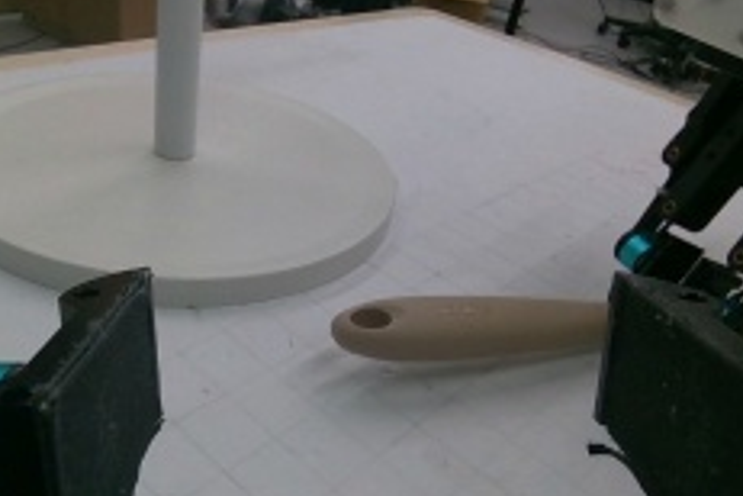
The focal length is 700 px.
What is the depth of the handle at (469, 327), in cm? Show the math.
Physical size ≈ 2.1 cm
Edges: (469, 297), (469, 359)
Size in pixels = 359 − 297 = 62 px
Distance from the camera = focal length × physical size / size in pixels = 700 × 2.1 / 62 = 23.7 cm
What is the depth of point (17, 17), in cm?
237.9
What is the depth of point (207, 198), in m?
0.30
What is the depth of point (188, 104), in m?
0.31
